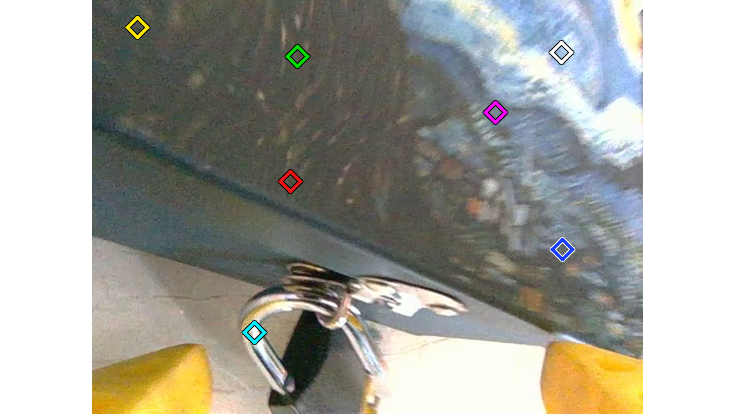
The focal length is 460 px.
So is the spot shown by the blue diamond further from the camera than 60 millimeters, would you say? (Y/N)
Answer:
Y.
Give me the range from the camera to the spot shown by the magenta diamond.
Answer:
80 millimeters.
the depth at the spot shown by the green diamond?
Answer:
51 millimeters.
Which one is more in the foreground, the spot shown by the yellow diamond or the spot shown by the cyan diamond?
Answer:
The spot shown by the yellow diamond.
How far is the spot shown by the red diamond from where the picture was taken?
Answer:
50 millimeters.
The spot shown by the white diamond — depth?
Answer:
102 millimeters.
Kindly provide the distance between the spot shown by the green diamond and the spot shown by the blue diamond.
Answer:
67 millimeters.
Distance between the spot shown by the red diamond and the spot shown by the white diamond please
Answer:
81 millimeters.
